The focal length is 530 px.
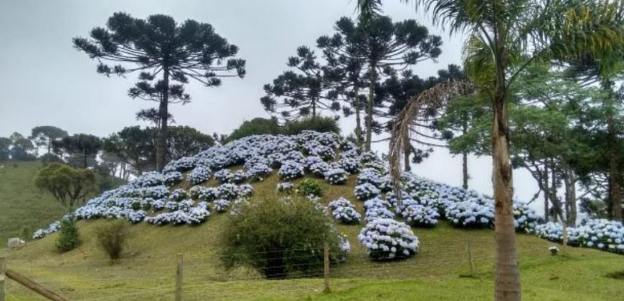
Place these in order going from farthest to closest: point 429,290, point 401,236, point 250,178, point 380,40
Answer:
point 380,40 > point 250,178 > point 401,236 > point 429,290

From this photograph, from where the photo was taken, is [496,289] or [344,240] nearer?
[496,289]

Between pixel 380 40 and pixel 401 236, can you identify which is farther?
pixel 380 40

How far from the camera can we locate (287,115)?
1464 inches

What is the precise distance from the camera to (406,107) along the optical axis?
7289 millimetres

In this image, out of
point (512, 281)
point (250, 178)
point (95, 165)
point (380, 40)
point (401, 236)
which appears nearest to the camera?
point (512, 281)

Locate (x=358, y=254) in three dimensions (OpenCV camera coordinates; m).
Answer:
(1.28, 2.87, 14.74)

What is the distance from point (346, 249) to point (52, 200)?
122 feet

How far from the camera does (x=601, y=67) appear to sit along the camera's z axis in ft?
25.1

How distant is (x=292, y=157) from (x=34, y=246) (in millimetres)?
11425

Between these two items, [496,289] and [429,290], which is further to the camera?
[429,290]

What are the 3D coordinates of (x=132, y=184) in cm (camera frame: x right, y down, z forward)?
(-943, 179, 2791)

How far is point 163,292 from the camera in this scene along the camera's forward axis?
10.2 metres

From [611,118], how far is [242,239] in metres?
16.3

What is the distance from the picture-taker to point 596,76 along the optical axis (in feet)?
74.7

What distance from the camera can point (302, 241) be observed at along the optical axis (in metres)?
12.3

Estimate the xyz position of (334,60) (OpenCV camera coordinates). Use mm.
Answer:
(1387, -5525, 32625)

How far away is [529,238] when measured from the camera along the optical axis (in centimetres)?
1562

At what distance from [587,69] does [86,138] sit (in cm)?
3674

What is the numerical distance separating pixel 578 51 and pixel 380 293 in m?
4.98

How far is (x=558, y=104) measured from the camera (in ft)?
68.8

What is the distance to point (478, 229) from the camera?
16.6 meters

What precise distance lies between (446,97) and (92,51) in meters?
26.6
